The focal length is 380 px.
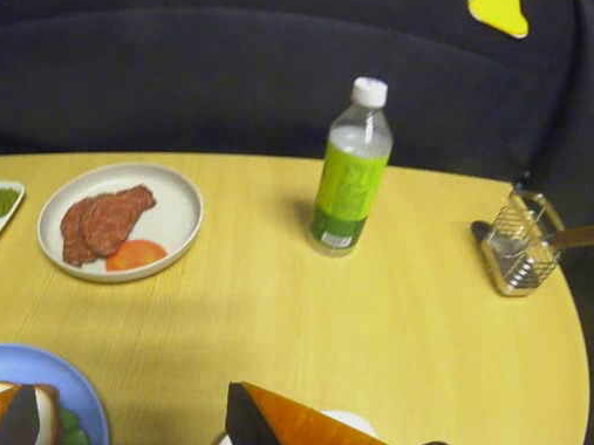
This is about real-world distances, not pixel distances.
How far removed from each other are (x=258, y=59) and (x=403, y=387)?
0.510 m

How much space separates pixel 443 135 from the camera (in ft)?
2.244

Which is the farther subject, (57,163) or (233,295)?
(57,163)

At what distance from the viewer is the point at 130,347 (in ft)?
1.010

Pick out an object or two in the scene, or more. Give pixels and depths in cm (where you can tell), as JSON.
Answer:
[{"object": "orange slice", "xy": [135, 254], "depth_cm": 38.6}, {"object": "wooden tabletop", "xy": [266, 324], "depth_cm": 35.9}, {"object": "green-labelled bottle", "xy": [352, 168], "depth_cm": 36.7}, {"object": "wire holder", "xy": [518, 250]}, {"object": "white plate", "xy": [171, 219], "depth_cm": 44.6}]

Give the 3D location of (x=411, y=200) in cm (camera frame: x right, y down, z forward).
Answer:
(18.3, -3.9, 58.2)

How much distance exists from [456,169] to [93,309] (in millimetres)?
725

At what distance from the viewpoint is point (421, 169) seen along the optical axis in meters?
0.734

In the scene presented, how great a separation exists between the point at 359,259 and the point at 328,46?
353mm

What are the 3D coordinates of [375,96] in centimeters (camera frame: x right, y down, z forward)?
(8.0, -12.5, 32.7)

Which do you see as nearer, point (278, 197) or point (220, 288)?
point (220, 288)

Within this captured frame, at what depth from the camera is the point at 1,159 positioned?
0.531 m

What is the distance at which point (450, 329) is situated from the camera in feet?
1.279

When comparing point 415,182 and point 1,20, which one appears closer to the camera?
point 1,20

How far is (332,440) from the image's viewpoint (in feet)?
0.334

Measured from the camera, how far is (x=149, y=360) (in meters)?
0.302

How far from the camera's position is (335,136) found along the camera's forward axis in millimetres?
366

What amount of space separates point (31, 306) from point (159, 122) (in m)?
0.393
